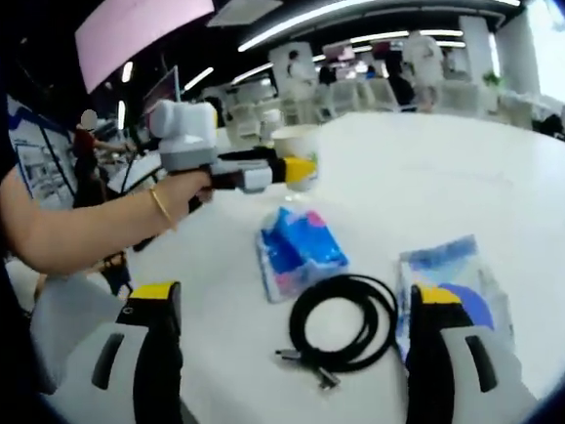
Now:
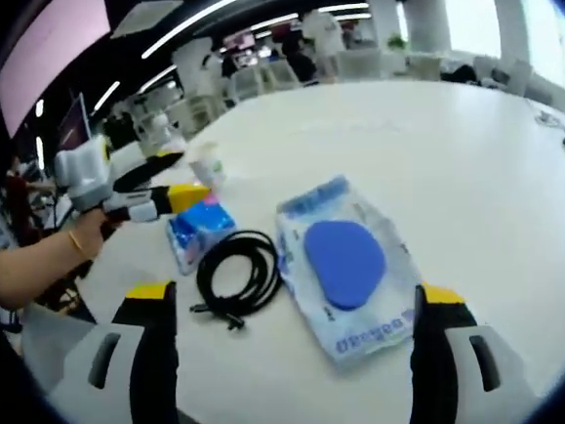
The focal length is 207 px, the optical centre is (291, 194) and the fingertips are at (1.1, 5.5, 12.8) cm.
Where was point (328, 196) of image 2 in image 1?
[455, 255]
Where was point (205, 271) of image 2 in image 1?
[301, 308]
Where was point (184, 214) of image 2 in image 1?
[284, 228]
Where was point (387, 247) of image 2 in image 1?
[499, 326]
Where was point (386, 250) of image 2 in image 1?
[498, 329]
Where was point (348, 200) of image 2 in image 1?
[474, 264]
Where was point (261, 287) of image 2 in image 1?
[366, 345]
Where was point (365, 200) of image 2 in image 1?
[488, 268]
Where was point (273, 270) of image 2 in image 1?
[387, 329]
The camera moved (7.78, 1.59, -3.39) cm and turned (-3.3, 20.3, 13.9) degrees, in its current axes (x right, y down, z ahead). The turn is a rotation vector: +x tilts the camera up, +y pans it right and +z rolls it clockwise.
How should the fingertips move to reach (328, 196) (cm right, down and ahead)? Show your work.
Same point in image 1: (455, 255)
Lens distortion: too large to triangulate
Depth ≈ 26.8 cm
Right of the camera = (x - centre x) × depth / focal length = (328 - 291) × 26.8 / 207 = 4.8 cm
Down from the camera = (y - centre y) × depth / focal length = (196 - 194) × 26.8 / 207 = 0.3 cm
Offset = (right, down, depth) - fingertips = (4.8, 0.3, 26.8) - (1.1, 5.5, 12.8) = (3.7, -5.2, 14.0) cm
Between the fingers? no
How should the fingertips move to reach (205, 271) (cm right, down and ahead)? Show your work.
Same point in image 1: (301, 308)
Lens distortion: too large to triangulate
Depth ≈ 23.1 cm
Right of the camera ≈ -10.8 cm
Down from the camera ≈ 9.6 cm
Offset = (right, down, depth) - fingertips = (-10.8, 9.6, 23.1) - (1.1, 5.5, 12.8) = (-11.9, 4.1, 10.3) cm
Between the fingers? no
